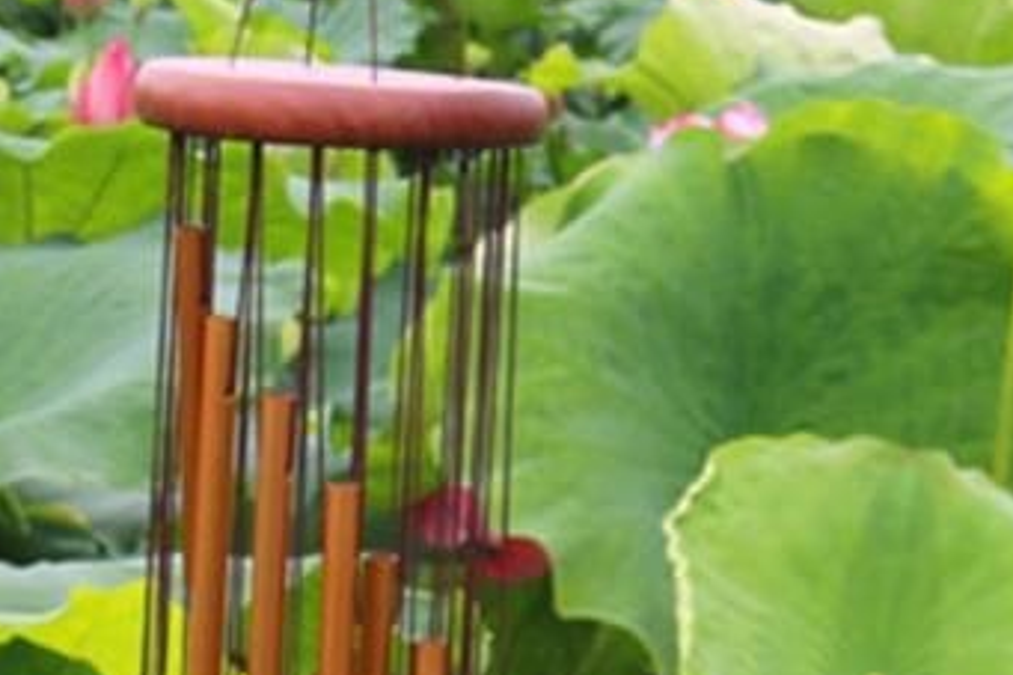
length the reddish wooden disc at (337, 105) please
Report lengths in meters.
About 0.125 meters.
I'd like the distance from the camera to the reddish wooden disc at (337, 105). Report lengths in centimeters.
Looks like 166.0 centimeters.
